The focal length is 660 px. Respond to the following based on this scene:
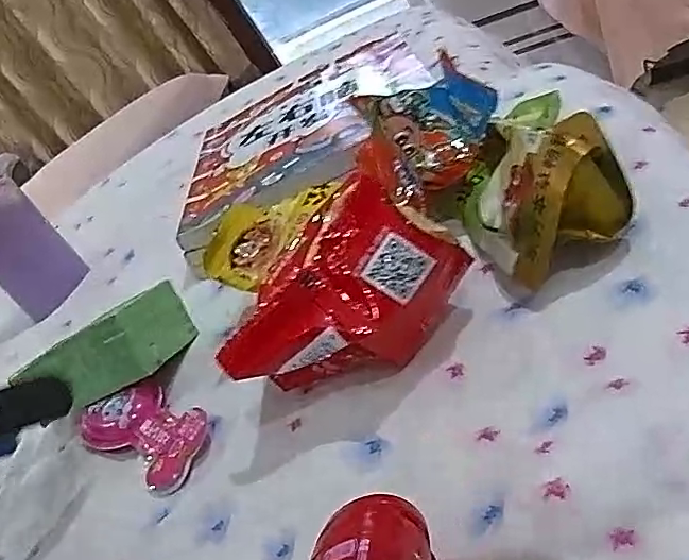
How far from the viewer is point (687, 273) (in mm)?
184

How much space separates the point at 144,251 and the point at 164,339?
18.4cm

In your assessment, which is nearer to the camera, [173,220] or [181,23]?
[173,220]

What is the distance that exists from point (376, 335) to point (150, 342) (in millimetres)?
123

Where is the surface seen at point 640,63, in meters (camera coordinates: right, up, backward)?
(0.586, 0.477, -1.195)

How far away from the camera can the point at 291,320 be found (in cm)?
19.9

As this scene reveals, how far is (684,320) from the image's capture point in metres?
0.171

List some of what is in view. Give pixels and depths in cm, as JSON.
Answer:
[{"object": "pink wrapper", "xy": [148, 428], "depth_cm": 26.1}, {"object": "green carton", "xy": [116, 348], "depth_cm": 27.2}, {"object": "book", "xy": [265, 155], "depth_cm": 37.5}]

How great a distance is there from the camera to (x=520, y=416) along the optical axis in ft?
0.585

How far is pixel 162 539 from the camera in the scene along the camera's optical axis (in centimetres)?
21.1

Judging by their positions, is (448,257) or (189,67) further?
(189,67)

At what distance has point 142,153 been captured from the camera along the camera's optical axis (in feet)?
2.271

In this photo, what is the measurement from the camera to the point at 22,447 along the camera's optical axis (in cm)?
32.8

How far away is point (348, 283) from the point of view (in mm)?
196

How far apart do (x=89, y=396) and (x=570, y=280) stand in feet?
0.675

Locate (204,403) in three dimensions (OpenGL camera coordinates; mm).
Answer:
(-58, -50, -263)

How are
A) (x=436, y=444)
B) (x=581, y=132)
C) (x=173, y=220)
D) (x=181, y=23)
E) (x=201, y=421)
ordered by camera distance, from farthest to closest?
(x=181, y=23) > (x=173, y=220) > (x=201, y=421) > (x=581, y=132) > (x=436, y=444)

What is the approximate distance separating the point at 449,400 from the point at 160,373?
161mm
